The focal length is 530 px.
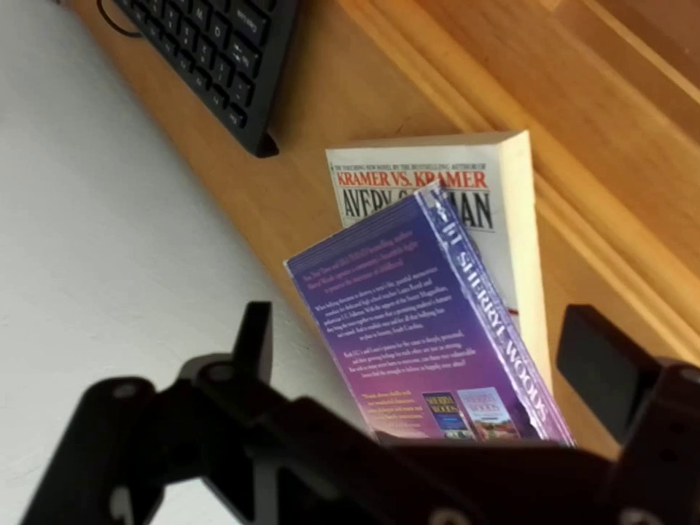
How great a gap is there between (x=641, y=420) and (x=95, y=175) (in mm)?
447

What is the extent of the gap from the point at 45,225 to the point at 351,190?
0.268 metres

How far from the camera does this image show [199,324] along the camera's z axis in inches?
15.94

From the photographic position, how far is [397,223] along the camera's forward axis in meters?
0.220

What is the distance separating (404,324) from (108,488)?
0.174m

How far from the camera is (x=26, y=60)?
0.483 metres

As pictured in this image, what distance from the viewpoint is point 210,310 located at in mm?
413

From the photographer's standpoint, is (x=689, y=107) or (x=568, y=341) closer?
(x=568, y=341)

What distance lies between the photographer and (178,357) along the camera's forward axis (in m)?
0.386

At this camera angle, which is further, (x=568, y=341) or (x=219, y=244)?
(x=219, y=244)

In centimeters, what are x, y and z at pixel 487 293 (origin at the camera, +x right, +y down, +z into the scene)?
(5.7, 1.3, 22.6)

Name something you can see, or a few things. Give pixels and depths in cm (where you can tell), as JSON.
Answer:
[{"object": "purple paperback", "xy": [397, 313], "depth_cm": 24.2}, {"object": "black keyboard", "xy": [222, 59], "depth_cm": 29.9}, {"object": "white-covered book", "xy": [411, 179]}]

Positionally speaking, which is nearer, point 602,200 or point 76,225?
point 602,200

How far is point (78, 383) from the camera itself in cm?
35.3

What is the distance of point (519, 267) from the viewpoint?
225mm

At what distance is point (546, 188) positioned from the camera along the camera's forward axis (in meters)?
0.224

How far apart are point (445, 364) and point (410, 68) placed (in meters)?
0.133

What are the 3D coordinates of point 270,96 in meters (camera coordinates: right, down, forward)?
(-0.043, -0.090, 0.288)
